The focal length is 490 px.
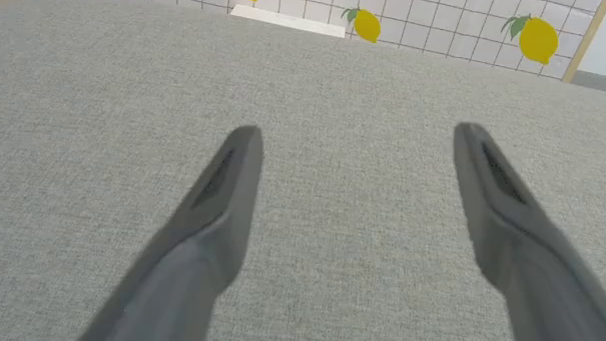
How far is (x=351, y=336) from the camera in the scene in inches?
8.12

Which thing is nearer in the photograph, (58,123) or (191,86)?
(58,123)

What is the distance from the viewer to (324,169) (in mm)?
275

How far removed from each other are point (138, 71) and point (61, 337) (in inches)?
7.19

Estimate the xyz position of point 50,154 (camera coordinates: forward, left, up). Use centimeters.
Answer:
(25.9, 12.6, 0.9)

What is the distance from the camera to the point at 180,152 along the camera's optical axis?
27.0cm

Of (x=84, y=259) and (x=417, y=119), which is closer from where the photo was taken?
(x=84, y=259)

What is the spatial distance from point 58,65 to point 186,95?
0.086m

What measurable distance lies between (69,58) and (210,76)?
0.092 meters

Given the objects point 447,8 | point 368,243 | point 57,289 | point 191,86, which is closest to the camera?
point 57,289

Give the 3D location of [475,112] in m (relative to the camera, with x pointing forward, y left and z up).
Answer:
(0.343, -0.122, 0.041)

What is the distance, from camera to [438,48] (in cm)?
85.9

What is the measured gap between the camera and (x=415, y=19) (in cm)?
83.6

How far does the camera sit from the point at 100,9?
39.4 cm

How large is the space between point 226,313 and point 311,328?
0.111ft

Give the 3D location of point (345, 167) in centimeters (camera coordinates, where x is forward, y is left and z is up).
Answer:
(27.8, -2.3, 0.2)

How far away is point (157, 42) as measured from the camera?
35.8 cm

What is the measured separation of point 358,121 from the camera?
1.030 ft

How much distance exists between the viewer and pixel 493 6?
801 millimetres

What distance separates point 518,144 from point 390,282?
154 mm

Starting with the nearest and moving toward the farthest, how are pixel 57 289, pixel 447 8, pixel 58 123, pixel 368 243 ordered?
pixel 57 289 → pixel 368 243 → pixel 58 123 → pixel 447 8

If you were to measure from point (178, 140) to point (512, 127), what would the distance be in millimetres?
222

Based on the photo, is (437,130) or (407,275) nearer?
(407,275)
